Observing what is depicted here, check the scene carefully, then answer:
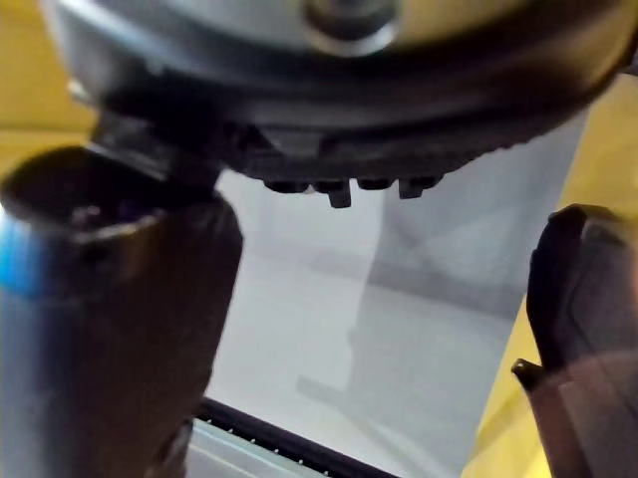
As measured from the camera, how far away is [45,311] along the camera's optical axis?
0.133ft

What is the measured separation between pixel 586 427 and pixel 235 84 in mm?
222

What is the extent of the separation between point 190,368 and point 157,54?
2.34 inches

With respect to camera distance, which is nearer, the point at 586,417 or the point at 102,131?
the point at 102,131

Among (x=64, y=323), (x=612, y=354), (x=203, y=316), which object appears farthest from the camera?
(x=612, y=354)

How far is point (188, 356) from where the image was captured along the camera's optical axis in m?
0.064

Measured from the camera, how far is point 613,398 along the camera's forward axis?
0.147 m

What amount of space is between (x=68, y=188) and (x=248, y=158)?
0.098 ft

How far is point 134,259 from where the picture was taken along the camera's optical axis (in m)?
0.045

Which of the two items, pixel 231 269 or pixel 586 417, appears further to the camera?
pixel 586 417

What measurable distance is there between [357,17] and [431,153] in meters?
0.030

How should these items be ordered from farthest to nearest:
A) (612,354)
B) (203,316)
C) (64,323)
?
(612,354) → (203,316) → (64,323)

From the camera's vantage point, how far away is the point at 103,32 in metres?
0.044

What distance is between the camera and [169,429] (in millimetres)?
69

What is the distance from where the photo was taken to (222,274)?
6.4cm

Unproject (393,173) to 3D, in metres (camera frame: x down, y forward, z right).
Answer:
(-0.017, 0.071, 0.016)

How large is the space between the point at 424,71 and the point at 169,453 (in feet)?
0.323

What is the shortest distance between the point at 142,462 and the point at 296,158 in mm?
73

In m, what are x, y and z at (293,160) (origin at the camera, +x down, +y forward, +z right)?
(-0.018, 0.064, -0.007)

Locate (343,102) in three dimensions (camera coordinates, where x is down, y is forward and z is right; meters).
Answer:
(-0.025, 0.051, 0.003)

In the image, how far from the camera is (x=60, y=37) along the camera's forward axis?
0.047 meters

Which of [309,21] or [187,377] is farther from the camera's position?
[187,377]

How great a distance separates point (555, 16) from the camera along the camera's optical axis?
0.045 meters
